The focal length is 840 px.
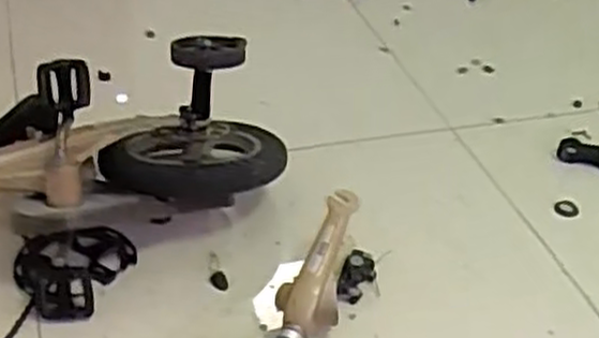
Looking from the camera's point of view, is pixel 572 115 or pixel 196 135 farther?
pixel 572 115

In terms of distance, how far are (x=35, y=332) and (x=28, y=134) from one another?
1.115 feet

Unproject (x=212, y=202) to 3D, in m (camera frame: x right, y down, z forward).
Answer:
(-0.135, 0.054, 1.322)

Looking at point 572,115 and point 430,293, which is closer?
point 430,293

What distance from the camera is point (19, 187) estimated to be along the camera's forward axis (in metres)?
1.212

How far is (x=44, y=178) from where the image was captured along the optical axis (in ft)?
3.945

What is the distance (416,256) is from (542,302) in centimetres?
20.7

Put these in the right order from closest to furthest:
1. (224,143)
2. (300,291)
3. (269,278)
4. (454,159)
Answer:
(300,291) < (269,278) < (224,143) < (454,159)

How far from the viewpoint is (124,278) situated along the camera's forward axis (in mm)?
1261

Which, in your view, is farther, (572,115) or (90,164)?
(572,115)

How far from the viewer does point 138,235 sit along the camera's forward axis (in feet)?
4.469

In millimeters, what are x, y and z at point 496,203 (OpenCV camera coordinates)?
(350, 61, 1466)

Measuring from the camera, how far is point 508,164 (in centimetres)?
157.7

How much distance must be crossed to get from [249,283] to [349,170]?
14.82 inches

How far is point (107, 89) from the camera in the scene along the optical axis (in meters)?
1.730

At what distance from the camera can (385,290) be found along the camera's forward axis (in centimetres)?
125.7

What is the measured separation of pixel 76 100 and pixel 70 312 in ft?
1.028

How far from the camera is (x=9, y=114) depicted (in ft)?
4.701

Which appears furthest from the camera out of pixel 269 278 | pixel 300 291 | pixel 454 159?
pixel 454 159

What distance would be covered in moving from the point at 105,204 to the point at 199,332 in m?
0.228

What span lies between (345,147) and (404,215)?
0.623ft

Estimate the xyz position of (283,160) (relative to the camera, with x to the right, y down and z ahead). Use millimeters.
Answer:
(-25, -12, 1366)

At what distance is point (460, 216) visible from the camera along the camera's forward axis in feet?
4.813
